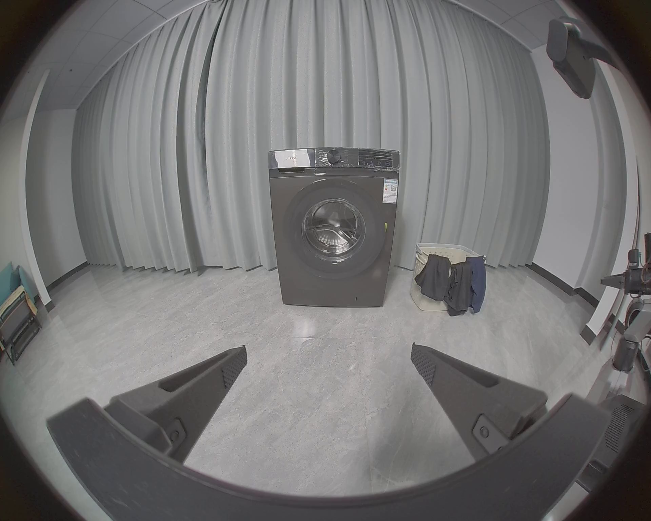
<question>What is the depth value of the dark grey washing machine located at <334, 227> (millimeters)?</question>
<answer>About 822 millimeters</answer>
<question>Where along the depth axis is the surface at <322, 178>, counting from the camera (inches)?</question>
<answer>About 28.5 inches</answer>
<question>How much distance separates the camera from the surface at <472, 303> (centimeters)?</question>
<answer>About 81.1 centimeters</answer>
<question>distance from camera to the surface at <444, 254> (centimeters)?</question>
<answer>About 102.8 centimeters</answer>
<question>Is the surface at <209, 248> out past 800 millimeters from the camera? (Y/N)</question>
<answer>Y</answer>
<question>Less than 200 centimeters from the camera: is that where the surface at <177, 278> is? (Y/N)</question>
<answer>Y</answer>
